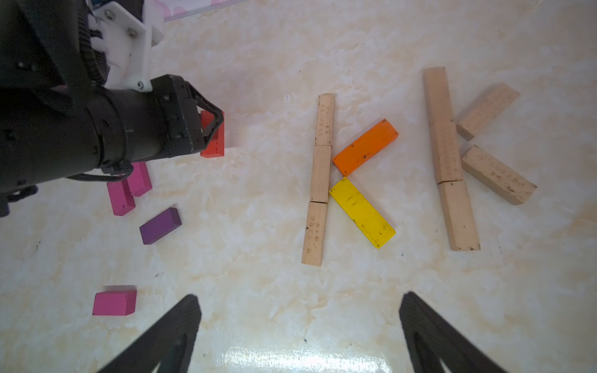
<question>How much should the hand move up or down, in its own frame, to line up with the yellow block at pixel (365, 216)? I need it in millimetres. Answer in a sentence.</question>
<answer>The gripper's vertical error to the yellow block at pixel (365, 216), expressed in its own frame, is 62 mm down.</answer>
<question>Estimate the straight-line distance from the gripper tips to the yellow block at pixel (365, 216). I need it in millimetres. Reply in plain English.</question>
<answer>Straight-line range from the fingertips to the yellow block at pixel (365, 216): 192 mm.</answer>
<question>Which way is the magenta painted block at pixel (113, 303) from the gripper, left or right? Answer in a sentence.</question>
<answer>The magenta painted block at pixel (113, 303) is positioned to the gripper's left.</answer>
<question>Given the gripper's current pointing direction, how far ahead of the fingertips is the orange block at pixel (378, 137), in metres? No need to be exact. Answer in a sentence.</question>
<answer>For the fingertips to be even with the orange block at pixel (378, 137), the arm must advance 0.22 m.</answer>
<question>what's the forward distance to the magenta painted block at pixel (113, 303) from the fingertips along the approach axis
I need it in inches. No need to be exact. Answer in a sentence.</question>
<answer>The magenta painted block at pixel (113, 303) lies ahead of the gripper tips, along the gripper axis, by 5 in.</answer>
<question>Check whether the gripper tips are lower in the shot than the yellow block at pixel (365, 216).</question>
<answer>Yes.</answer>
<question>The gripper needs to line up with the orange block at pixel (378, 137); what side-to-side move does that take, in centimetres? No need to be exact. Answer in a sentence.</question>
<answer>The left/right displacement of the orange block at pixel (378, 137) relative to the tool tip is 11 cm to the right.</answer>
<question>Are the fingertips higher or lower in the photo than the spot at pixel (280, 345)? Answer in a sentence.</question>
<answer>The fingertips are higher in the photo.</answer>
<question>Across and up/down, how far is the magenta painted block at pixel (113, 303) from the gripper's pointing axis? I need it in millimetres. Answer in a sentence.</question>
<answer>To center the magenta painted block at pixel (113, 303) on the tool axis, the gripper moves 272 mm to the left and 194 mm down.</answer>
